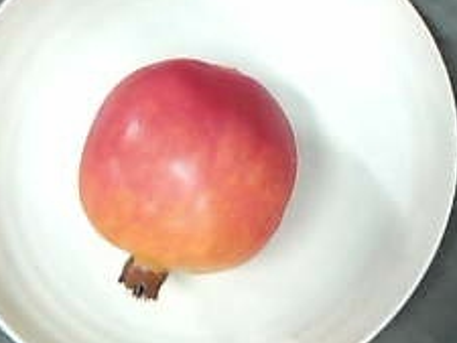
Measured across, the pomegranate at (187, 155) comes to 78 millimeters.
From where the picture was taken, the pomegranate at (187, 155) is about 301 millimeters away.
